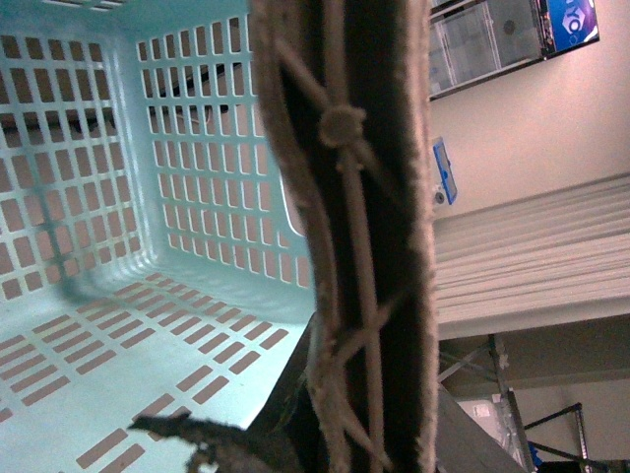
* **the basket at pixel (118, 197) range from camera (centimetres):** 33.4
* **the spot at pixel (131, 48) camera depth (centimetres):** 30.8
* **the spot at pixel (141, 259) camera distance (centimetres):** 36.3
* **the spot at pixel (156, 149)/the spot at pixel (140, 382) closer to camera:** spot at pixel (140, 382)
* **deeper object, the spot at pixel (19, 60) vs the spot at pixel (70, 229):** spot at pixel (70, 229)
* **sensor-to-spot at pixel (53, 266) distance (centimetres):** 30.5
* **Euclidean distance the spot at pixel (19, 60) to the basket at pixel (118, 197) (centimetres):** 11.5
